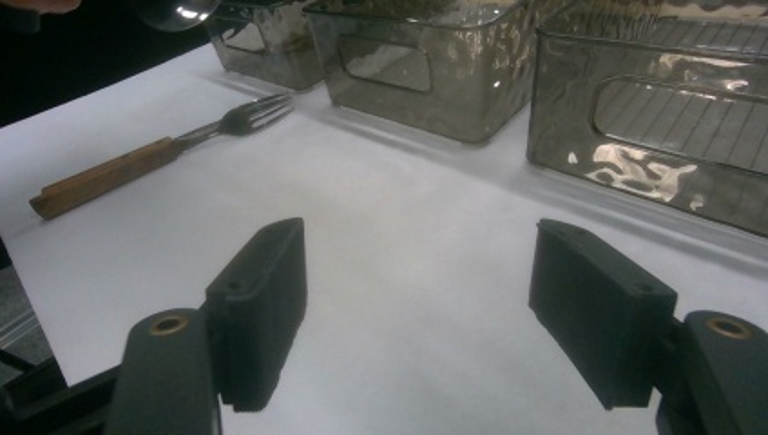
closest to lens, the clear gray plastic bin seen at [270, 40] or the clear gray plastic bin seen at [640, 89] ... the clear gray plastic bin seen at [640, 89]
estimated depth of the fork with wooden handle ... 28 cm
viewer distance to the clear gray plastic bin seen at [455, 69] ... 23 cm
